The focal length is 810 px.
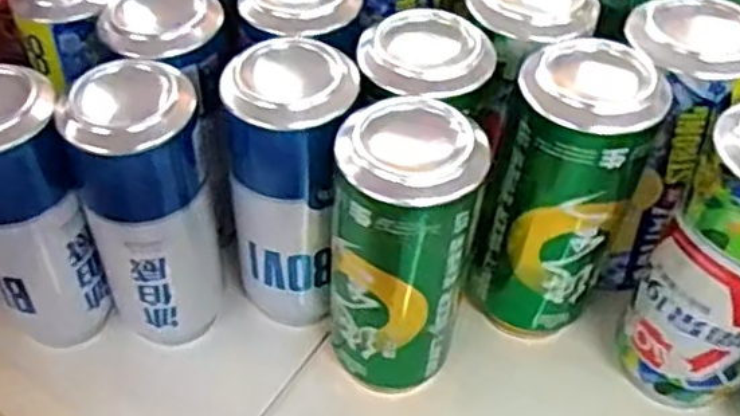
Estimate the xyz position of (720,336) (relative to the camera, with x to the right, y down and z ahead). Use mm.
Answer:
(158, 59, 396)

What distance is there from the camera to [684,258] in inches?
15.46

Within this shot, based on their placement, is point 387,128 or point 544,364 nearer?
point 387,128

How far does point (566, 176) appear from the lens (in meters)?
0.400

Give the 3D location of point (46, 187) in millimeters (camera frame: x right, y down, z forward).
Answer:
(-160, -10, 381)

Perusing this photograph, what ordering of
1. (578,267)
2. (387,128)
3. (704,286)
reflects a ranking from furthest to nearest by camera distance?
1. (578,267)
2. (704,286)
3. (387,128)

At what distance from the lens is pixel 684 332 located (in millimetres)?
404

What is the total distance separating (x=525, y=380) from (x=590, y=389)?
0.033 metres

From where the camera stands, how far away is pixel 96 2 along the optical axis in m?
0.419

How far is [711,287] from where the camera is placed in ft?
1.266

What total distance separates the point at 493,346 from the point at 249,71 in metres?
0.209

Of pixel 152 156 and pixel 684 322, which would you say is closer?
pixel 152 156

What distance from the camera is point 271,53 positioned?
1.216 feet

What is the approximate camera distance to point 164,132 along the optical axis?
0.356m

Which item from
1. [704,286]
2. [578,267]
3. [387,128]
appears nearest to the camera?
[387,128]

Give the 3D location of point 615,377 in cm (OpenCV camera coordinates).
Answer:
(12.9, 9.1, 45.5)

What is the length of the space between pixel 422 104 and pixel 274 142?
0.256 ft

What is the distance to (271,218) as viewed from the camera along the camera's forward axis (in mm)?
426

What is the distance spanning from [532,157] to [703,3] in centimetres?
10.8

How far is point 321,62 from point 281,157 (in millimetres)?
50

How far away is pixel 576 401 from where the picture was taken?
0.446 meters

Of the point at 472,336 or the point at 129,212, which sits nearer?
the point at 129,212

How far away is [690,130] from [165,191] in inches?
9.74
